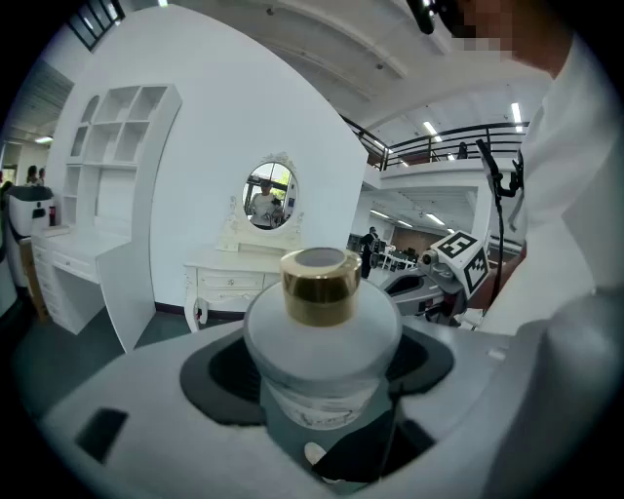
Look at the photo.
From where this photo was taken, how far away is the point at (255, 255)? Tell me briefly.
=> Somewhere near 111.5 cm.
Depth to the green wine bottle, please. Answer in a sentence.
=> I can't tell, because I don't see any green wine bottle.
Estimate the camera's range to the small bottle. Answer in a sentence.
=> The small bottle sits about 7.5 cm away.
